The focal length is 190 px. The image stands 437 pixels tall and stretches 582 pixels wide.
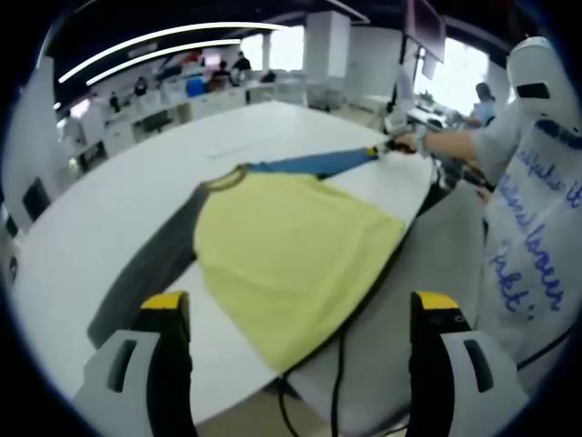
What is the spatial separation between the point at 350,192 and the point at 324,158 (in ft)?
0.582

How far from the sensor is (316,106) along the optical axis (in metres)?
3.365

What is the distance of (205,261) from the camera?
0.965 ft

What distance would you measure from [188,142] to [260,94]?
2.247m

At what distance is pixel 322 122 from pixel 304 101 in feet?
6.063

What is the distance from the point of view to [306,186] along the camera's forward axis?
47.3cm

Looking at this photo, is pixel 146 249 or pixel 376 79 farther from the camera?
pixel 376 79

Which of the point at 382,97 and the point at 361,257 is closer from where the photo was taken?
the point at 361,257

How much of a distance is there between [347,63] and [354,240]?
17.647 feet

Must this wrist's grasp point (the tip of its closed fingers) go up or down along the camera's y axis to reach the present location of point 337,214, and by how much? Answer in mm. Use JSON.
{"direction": "up", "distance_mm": 48}

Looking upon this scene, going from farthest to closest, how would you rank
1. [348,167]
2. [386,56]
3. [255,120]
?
[386,56]
[255,120]
[348,167]

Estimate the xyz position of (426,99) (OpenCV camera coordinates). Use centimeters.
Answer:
(229.0, -202.3, 244.1)

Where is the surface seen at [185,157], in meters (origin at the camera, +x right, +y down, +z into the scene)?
(-0.401, -0.195, 0.580)

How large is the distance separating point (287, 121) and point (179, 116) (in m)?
2.450

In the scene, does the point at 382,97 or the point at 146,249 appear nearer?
the point at 146,249

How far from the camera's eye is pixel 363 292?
276mm

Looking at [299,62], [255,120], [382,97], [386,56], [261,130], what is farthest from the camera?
[299,62]

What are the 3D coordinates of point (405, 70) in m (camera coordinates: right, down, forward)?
(0.601, -0.803, 0.743)

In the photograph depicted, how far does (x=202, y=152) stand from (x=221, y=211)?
1.154 feet

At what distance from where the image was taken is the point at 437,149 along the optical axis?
420mm

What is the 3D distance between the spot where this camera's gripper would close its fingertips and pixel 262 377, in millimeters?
173

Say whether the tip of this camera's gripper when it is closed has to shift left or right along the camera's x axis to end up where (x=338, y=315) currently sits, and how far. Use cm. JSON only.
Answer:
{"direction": "right", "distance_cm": 6.1}

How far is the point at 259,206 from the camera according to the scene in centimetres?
41.1

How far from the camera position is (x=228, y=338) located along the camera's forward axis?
0.703ft

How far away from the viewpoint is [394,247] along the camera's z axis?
34.2 centimetres

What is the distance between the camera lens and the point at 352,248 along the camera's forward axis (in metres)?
0.340

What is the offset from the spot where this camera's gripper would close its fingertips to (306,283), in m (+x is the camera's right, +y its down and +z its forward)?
(0.016, 0.058, 0.162)
